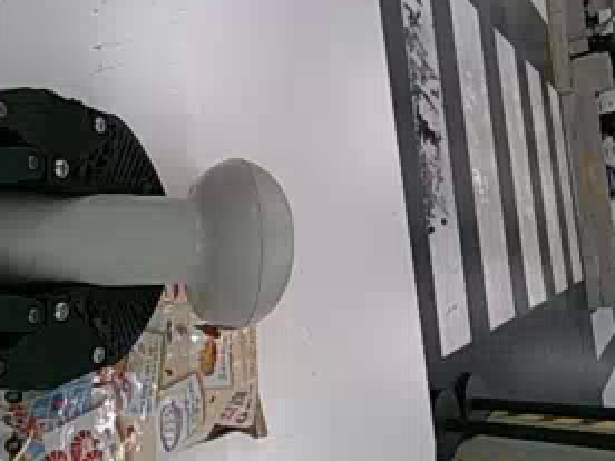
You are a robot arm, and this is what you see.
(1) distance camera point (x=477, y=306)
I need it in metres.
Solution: 2.839 metres.
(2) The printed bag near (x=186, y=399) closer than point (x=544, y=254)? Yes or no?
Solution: Yes.
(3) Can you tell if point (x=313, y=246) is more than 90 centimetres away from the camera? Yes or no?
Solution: No.
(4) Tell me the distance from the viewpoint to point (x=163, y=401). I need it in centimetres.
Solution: 24.1 centimetres.
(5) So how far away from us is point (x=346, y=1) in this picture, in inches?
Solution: 21.6 inches.
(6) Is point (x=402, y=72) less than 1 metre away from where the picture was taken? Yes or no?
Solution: No.
